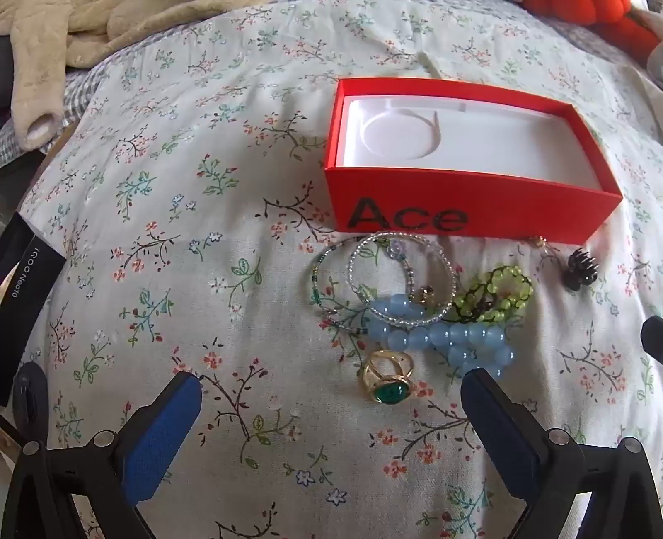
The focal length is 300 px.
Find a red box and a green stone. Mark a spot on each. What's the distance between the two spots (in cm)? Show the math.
Red box: at (410, 195), depth ≈ 15.3 cm
Green stone: at (394, 392), depth ≈ 13.7 cm
Gap in the image plane ≈ 9.9 cm
Depth gap = 15.3 − 13.7 = 1.6 cm
Total distance = √(gap in the image plane² + depth gap²) = √(9.9² + 1.6²) = 10.0 cm
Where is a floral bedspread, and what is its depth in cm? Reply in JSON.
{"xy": [185, 205], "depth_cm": 20.8}
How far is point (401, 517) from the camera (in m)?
0.114
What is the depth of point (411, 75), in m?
0.263
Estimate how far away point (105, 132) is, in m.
0.297
